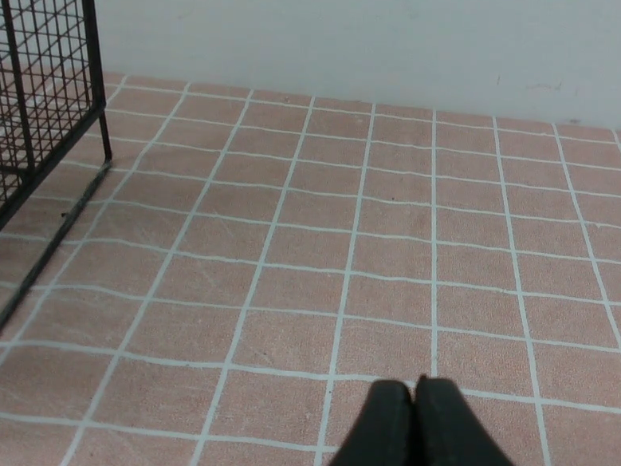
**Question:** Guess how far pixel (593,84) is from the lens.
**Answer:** Somewhere near 22.0 inches.

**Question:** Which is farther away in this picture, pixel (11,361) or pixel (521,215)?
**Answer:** Pixel (521,215) is more distant.

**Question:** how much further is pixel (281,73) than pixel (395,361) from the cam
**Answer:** It's 9.4 inches farther away.

